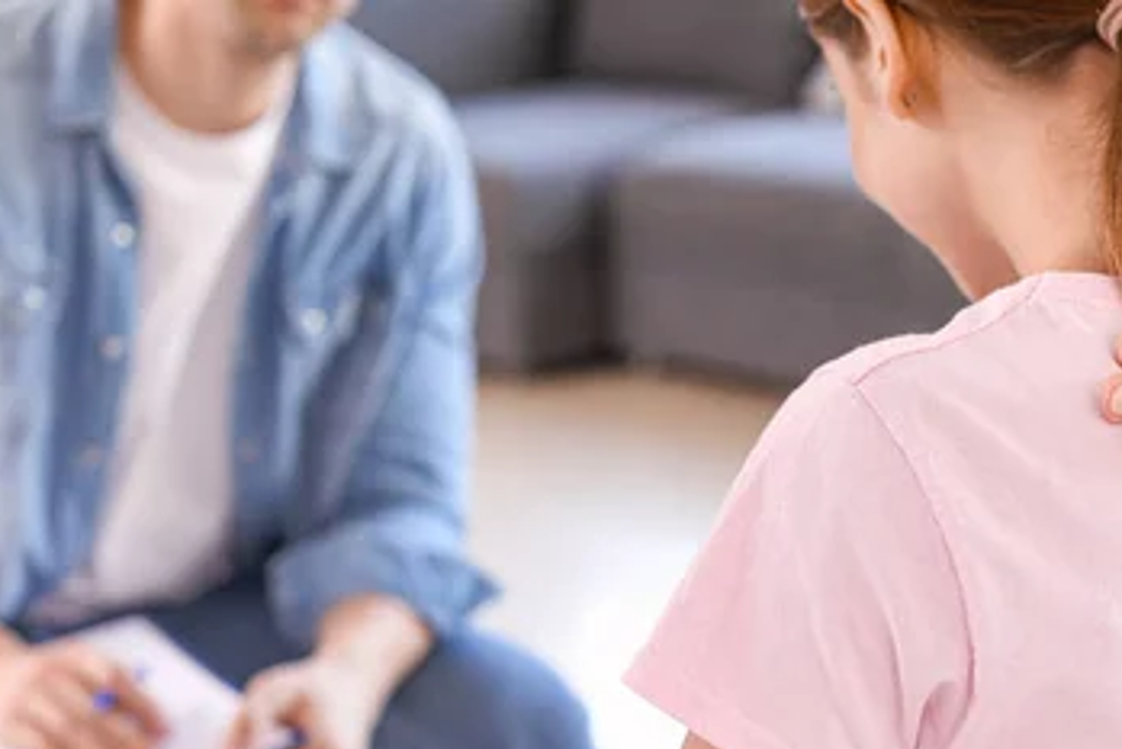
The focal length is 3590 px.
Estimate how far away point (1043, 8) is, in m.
1.685
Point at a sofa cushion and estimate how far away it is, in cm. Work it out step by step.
Position in the image: (763, 252)
Edge pixels: (615, 226), (956, 287)
Apparent size = √((956 - 615)² + (287 - 226)²) = 346 px
Physical size ≈ 44.0 cm
Depth = focal length · physical size / apparent size = 3590 · 44.0 / 346 = 456.5 cm
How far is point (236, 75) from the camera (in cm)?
252.5
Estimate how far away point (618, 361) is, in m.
4.875
